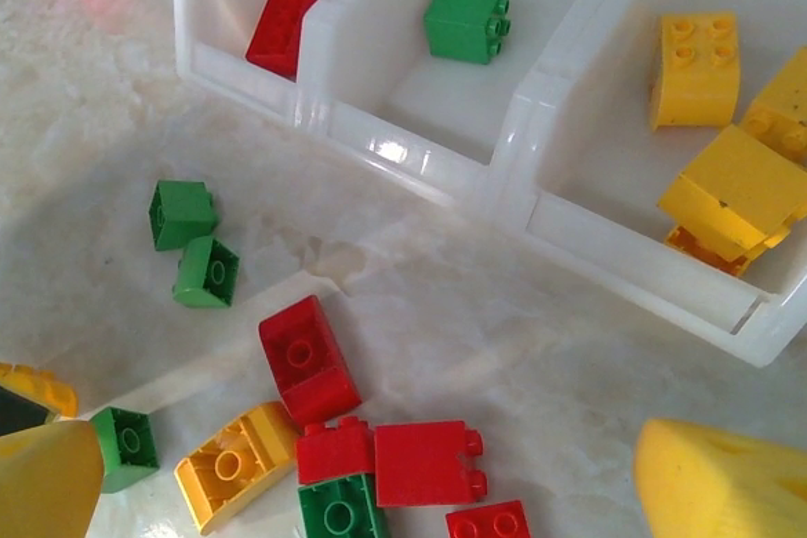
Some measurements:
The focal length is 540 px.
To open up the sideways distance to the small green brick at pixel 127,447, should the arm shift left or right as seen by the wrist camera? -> Right.
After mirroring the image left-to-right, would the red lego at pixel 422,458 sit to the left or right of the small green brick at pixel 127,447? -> Left.
